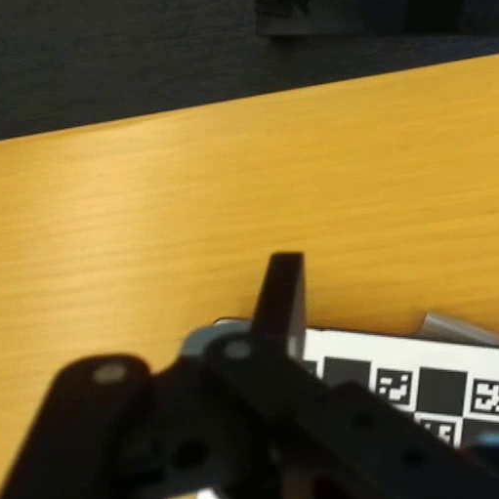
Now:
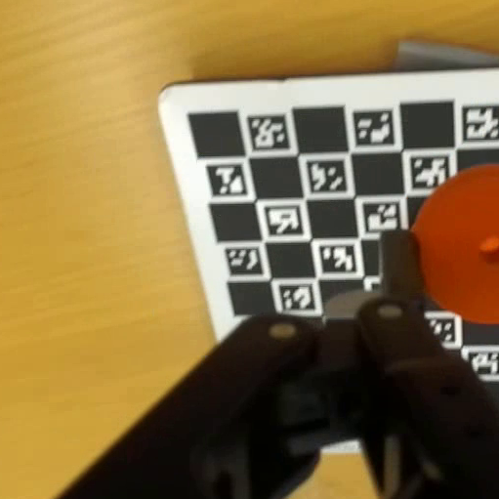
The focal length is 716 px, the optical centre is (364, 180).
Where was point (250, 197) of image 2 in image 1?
hidden
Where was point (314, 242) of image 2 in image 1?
hidden
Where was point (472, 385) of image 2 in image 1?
on the gripper
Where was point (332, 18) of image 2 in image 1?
[371, 283]
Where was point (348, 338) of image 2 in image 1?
on the gripper
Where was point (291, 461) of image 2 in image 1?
on the gripper
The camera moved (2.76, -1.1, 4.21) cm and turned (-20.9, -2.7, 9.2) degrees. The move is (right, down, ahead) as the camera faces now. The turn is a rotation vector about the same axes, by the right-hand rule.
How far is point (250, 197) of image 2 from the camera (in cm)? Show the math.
In image 1: hidden, so can't triangulate
Estimated depth ≈ 28.6 cm
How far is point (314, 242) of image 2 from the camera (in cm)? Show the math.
In image 1: hidden, so can't triangulate
Estimated depth ≈ 29.5 cm
